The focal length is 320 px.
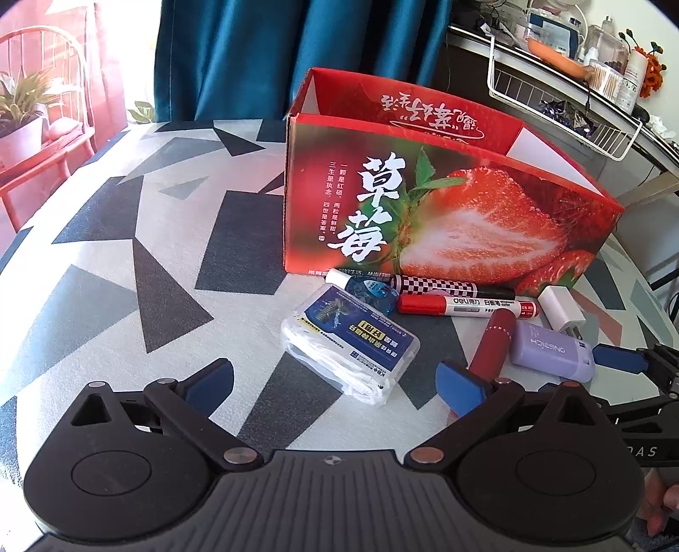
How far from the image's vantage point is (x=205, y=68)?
413mm

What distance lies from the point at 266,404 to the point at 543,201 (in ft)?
0.79

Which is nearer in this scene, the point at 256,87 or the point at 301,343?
the point at 301,343

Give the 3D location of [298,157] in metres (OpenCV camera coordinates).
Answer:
(-0.021, -0.078, 0.180)

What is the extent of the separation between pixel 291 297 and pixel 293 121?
126 mm

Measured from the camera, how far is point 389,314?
23.0cm

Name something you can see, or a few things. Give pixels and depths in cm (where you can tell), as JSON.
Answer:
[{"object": "clear floss box", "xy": [352, 340]}, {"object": "table", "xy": [127, 255], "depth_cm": 23.9}, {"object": "potted plant", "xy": [26, 123]}]

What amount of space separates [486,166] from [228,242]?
21.5cm

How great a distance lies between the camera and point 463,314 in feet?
0.79

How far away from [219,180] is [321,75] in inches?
6.85

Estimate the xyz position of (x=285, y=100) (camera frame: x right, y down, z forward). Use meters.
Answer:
(-0.084, -0.329, 0.488)

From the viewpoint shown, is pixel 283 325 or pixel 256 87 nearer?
pixel 283 325

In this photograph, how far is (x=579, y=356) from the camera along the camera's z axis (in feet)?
0.67

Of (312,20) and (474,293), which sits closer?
(474,293)

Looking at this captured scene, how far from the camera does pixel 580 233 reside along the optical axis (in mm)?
215

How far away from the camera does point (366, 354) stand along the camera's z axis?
181 mm

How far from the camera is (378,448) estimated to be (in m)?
0.17

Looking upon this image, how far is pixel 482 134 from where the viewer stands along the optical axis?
0.36 m
